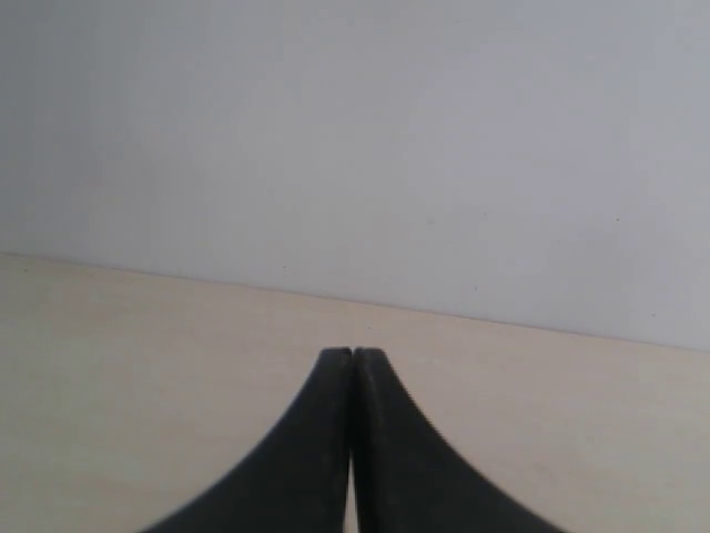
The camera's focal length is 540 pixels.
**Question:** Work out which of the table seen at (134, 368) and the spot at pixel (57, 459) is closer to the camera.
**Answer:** spot at pixel (57, 459)

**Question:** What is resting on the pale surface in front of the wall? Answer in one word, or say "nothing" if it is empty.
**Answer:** Nothing

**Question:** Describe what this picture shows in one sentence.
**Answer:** Two dark gripper fingers meet at the bottom of the view, over a bare beige surface with a plain pale grey wall behind it.

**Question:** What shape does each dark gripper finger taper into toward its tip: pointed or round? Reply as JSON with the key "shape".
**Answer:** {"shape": "pointed"}

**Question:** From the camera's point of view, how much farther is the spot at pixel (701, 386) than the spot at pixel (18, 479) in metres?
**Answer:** 0.284

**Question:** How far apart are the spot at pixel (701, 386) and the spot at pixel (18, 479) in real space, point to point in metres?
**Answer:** 0.703

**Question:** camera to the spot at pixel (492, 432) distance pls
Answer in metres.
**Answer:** 0.506

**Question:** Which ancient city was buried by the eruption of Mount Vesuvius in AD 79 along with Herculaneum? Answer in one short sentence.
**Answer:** The city was Pompeii.

